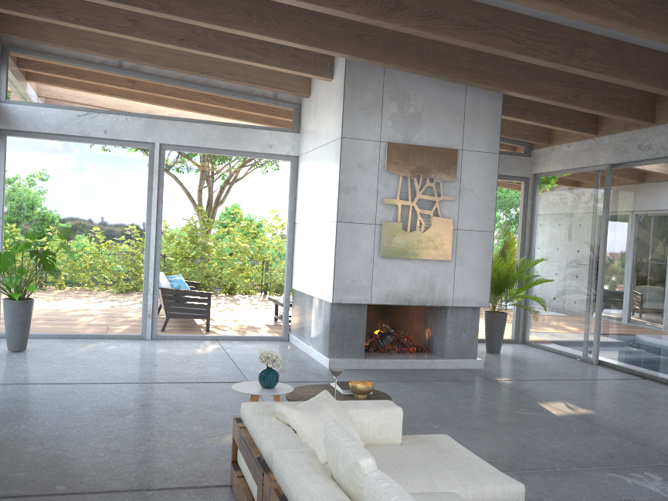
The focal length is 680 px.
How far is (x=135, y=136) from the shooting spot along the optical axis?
9.26 metres

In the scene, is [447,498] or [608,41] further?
[608,41]

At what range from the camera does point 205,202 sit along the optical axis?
31.5 ft

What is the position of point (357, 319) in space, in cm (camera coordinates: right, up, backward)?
(29, -82, -816)

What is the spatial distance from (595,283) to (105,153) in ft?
22.6

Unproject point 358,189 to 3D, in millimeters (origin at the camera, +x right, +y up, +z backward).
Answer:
(288, 708, -7979)

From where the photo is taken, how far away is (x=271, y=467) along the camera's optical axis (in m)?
3.15

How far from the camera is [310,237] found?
9.05 meters

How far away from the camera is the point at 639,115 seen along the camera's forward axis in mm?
8321

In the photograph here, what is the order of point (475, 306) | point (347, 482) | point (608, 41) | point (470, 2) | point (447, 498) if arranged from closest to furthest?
point (347, 482), point (447, 498), point (470, 2), point (608, 41), point (475, 306)

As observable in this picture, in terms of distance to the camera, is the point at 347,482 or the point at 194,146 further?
the point at 194,146

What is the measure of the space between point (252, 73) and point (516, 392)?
5.27m

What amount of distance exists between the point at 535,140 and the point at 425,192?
10.2ft

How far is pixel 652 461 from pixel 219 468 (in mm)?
3156

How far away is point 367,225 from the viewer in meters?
8.02

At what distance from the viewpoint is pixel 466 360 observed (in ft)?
27.7

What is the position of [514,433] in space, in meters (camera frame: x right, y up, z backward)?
(1.48, -1.50, -5.56)

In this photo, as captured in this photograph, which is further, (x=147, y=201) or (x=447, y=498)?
(x=147, y=201)

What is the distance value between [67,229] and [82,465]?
5117 mm

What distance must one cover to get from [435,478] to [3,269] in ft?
18.9

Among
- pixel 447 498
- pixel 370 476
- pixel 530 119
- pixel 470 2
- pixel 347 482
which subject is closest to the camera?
pixel 370 476

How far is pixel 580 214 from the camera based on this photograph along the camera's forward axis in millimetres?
9807

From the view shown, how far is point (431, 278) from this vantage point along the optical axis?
8269 mm
